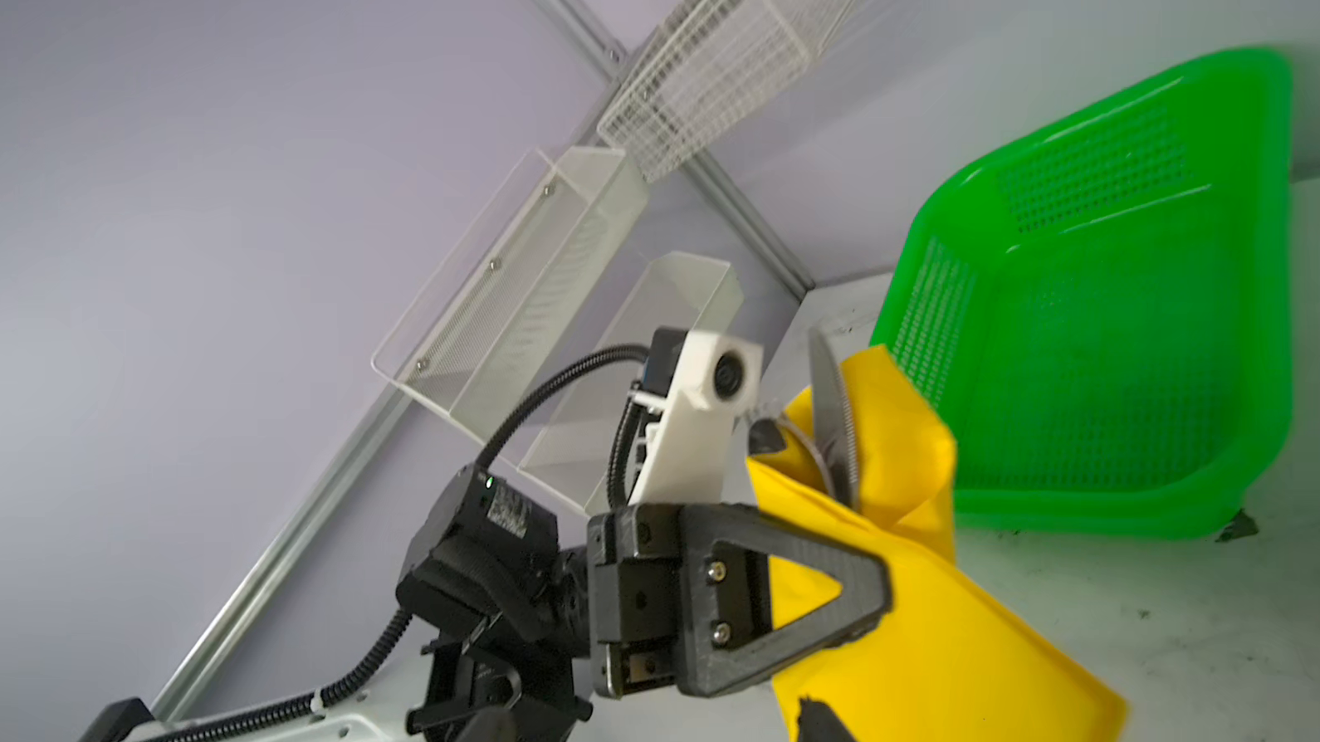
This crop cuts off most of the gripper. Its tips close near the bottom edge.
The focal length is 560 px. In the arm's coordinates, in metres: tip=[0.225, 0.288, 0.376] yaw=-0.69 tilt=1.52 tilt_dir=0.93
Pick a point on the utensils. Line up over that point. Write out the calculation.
Utensils: at (833, 418)
Going straight down, the gripper lands: below the image
Offset right in the image ≈ 0.040 m
Offset up in the image ≈ 0.117 m
Image right, in the arm's axes = (cos(yaw), sin(yaw)) = (cos(-0.69), sin(-0.69)) = (0.771, -0.637)
Image up, in the arm's axes = (-sin(yaw), cos(yaw)) = (0.637, 0.771)
Move = offset right × image right + offset up × image up = 0.040 × (0.771, -0.637) + 0.117 × (0.637, 0.771) = (0.105, 0.065) m
New position = tip + move = (0.225, 0.288) + (0.105, 0.065) = (0.330, 0.353) m
Distance to move = √(0.105² + 0.065²) = 0.123 m
Lined up to begin with (within 0.02 m)? 0.123 ≥ 0.02, so no
